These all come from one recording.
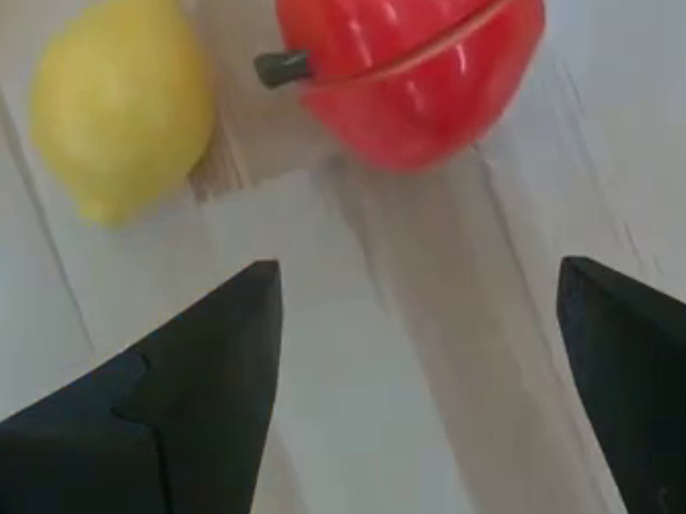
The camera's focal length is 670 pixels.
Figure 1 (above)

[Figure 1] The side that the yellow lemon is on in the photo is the left.
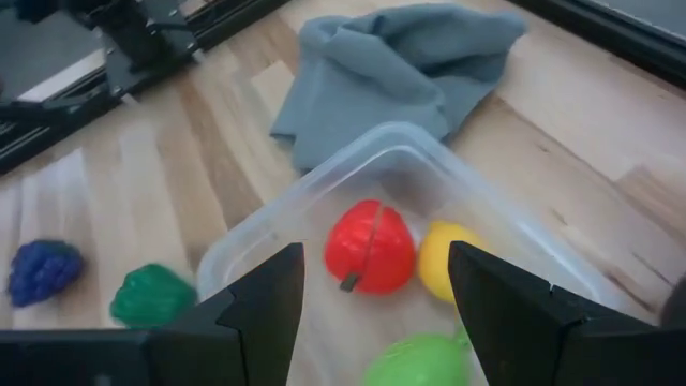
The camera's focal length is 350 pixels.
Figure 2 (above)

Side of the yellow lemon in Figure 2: right.
